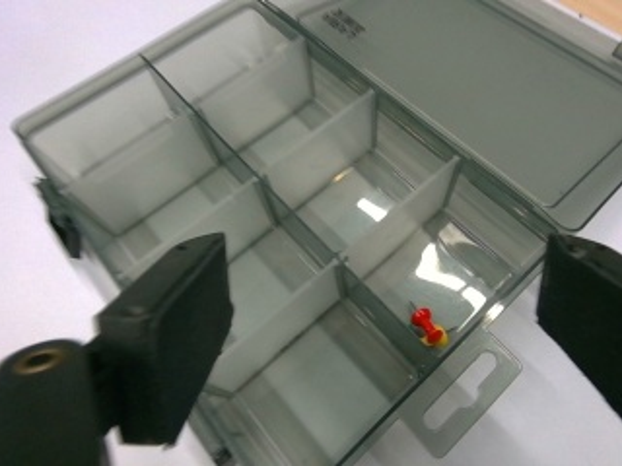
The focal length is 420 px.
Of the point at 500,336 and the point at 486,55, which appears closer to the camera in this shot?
the point at 500,336

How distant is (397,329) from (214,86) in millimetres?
170

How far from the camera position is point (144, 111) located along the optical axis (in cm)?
23.0

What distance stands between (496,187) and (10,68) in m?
0.297

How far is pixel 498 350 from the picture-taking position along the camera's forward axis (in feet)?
0.443

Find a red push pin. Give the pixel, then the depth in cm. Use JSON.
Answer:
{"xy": [428, 323], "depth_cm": 16.9}

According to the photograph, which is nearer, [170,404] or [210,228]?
[170,404]

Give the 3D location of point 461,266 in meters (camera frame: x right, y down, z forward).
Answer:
(0.067, 0.015, 0.183)

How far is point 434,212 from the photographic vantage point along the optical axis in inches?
7.50

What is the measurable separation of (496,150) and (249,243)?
12.9 centimetres

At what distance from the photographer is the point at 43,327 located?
0.649ft

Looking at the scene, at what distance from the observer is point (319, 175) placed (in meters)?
0.199

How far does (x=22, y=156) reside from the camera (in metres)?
0.245

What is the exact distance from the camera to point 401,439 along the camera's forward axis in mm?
158

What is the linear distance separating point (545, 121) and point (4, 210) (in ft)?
0.923

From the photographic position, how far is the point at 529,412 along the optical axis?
156 mm

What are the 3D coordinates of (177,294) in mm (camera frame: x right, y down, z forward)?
(-21, 10, 69)

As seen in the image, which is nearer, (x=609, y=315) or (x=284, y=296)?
(x=609, y=315)
